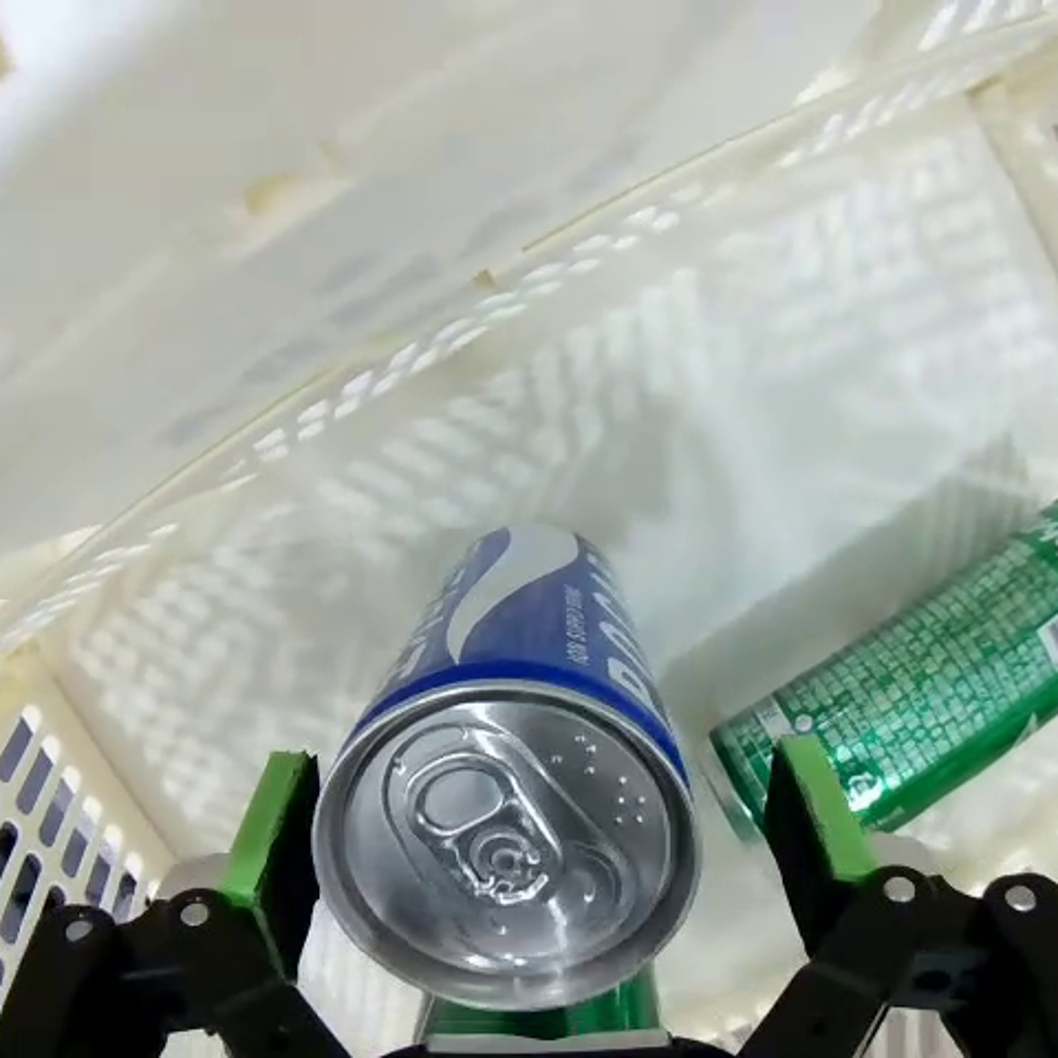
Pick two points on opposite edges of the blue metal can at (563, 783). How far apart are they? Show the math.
Physical span ≈ 4.6 cm
Endpoints: (359, 722), (692, 822)
Span in pixels = sqrt((692 - 359)^2 + (822 - 722)^2) = 348 px
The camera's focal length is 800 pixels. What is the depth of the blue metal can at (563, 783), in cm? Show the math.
Depth = focal length * physical span / span in pixels = 800 * 4.6 / 348 = 10.6 cm
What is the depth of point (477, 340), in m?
0.21
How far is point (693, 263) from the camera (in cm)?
20.7
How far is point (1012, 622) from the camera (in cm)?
18.2
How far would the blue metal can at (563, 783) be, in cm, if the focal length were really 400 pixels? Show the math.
Depth = focal length * physical span / span in pixels = 400 * 4.6 / 348 = 5.3 cm
